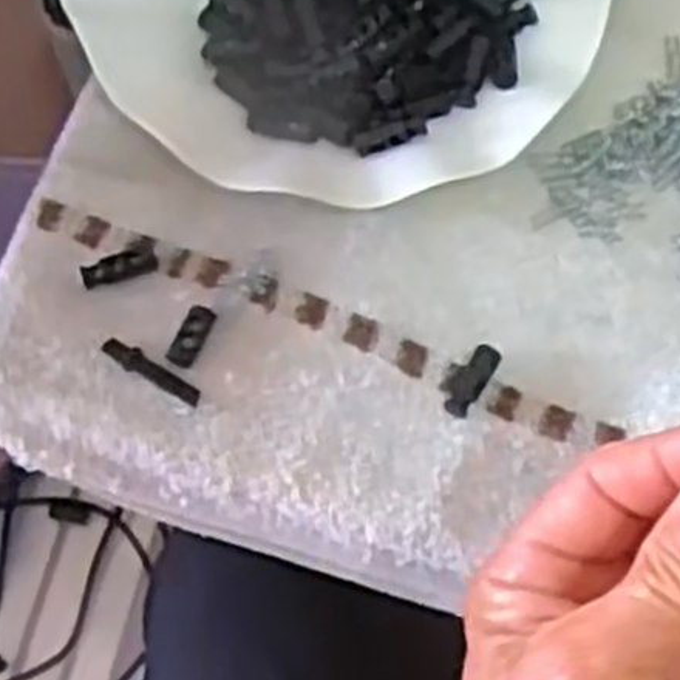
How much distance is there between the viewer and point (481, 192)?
0.41 m

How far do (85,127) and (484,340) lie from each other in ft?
0.51

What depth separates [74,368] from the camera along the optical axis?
0.39 metres

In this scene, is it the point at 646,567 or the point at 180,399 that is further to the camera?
the point at 180,399

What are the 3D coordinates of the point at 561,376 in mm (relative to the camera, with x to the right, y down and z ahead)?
(73, 12, 395)

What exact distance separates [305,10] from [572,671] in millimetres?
236

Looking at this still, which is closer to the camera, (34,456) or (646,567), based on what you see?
(646,567)

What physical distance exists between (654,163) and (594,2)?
0.200ft

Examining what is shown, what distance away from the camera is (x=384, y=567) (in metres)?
0.41

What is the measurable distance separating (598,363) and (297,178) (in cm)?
11.7

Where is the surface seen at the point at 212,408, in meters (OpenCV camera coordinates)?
(-0.040, 0.022, 0.389)

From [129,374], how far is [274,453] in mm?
54

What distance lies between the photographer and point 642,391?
0.39 meters

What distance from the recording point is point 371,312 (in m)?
0.40

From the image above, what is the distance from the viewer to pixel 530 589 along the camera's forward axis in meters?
0.30

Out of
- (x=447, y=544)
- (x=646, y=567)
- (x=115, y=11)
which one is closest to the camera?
(x=646, y=567)

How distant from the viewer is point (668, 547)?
0.28 metres

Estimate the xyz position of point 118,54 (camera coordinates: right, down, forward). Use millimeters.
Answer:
(-75, -97, 410)

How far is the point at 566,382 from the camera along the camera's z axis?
1.292ft

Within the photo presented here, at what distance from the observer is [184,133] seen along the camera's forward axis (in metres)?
0.41

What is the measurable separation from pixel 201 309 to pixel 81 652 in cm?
32.3

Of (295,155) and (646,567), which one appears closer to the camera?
(646,567)

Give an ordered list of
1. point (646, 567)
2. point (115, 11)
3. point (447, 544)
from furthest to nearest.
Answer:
point (115, 11) → point (447, 544) → point (646, 567)
